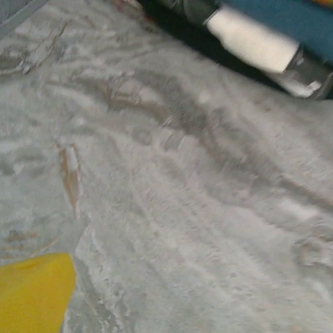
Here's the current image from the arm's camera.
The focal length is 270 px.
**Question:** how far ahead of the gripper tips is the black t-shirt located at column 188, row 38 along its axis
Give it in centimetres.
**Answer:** 23.3 cm from the fingertips.

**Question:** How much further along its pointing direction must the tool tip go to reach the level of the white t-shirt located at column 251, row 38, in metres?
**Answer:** Around 0.198 m to go.

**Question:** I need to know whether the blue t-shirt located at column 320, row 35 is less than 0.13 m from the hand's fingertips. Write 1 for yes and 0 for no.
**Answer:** 0

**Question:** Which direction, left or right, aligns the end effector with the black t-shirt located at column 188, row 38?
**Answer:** For the black t-shirt located at column 188, row 38, it's left.

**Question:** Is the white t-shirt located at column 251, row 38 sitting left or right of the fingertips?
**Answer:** Right!

